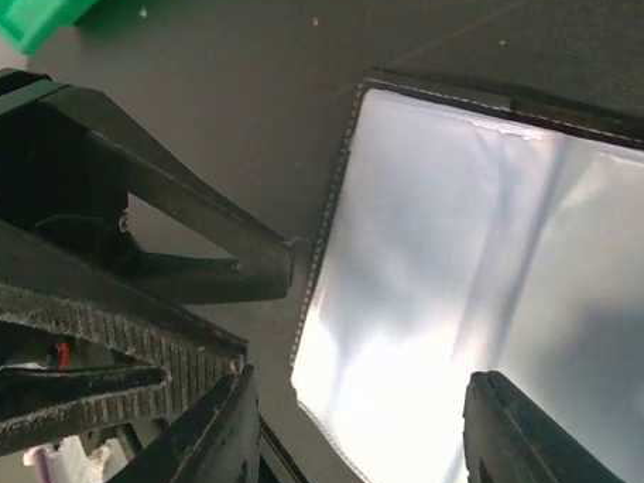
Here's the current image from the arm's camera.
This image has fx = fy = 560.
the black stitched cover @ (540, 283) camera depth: 5 inches.
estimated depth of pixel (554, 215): 5 inches.
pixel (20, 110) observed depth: 6 inches.
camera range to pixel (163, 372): 5 inches.
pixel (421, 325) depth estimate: 6 inches.
